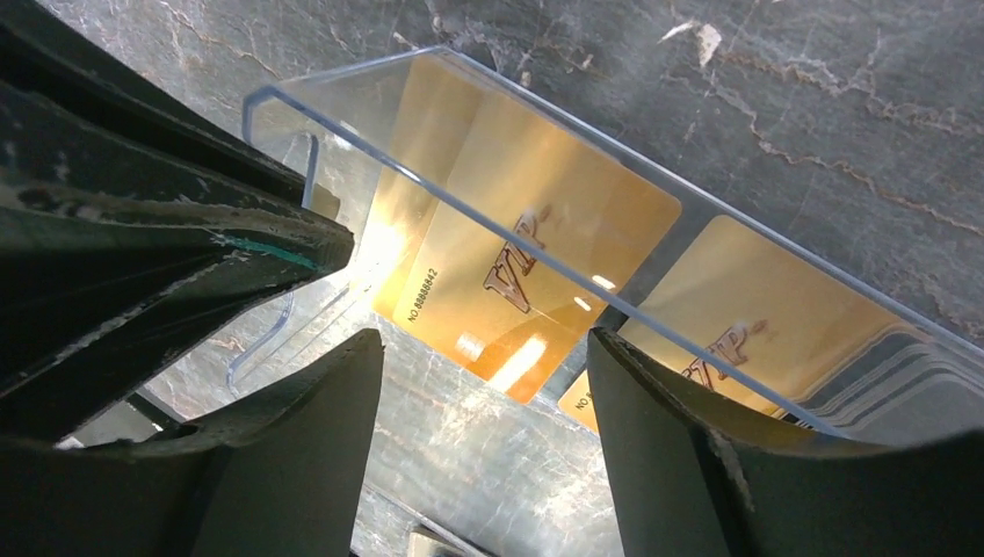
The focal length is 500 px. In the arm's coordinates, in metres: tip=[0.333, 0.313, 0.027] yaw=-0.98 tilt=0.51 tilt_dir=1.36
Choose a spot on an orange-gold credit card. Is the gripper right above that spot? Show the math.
Orange-gold credit card: pixel (476, 298)
Going straight down, the gripper lands at: (494, 323)
Offset right in the image: about -0.007 m
Offset up in the image: about 0.008 m
Image right, in the arm's axes = (cos(yaw), sin(yaw)) = (cos(-0.98), sin(-0.98)) = (0.557, -0.830)
Image up, in the arm's axes = (-sin(yaw), cos(yaw)) = (0.830, 0.557)
Move = offset right * image right + offset up * image up = -0.007 * (0.557, -0.830) + 0.008 * (0.830, 0.557) = (0.003, 0.010) m
Target = tip + move = (0.333, 0.313) + (0.003, 0.010) = (0.336, 0.323) m
Distance to move = sqrt(0.003^2 + 0.010^2) = 0.010 m
Lined up (within 0.02 m)? 0.010 < 0.02, so yes
